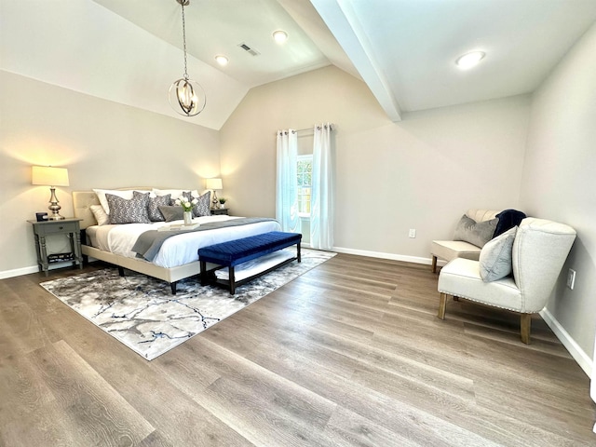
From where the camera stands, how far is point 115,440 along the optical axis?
1.08 metres

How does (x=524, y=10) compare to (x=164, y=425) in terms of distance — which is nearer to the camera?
(x=164, y=425)

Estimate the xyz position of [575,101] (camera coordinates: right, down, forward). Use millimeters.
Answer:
(2151, -940, 1880)

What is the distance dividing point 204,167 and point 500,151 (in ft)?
17.3

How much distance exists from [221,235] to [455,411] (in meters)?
2.65

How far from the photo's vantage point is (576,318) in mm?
1667

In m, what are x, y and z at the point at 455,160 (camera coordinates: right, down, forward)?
(2.18, -0.87, 3.36)

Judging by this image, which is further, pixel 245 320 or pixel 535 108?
pixel 535 108

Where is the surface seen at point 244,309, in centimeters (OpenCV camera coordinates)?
(-50, 81, 229)

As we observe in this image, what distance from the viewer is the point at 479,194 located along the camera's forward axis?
326cm

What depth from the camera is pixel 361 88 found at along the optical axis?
154 inches

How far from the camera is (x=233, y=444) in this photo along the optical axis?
3.51ft

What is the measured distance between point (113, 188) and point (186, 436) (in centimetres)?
423

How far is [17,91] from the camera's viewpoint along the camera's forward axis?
3.05 m

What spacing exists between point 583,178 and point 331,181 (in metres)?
2.99

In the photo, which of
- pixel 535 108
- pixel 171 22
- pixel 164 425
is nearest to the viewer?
pixel 164 425

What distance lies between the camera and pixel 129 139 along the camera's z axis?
4191mm

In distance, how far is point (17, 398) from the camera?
131cm

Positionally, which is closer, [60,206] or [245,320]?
[245,320]

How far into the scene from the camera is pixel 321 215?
441 cm

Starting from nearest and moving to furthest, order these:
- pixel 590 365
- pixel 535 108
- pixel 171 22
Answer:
pixel 590 365 < pixel 535 108 < pixel 171 22

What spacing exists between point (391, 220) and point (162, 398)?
11.7 feet

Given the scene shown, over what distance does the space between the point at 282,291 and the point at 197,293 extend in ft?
3.00
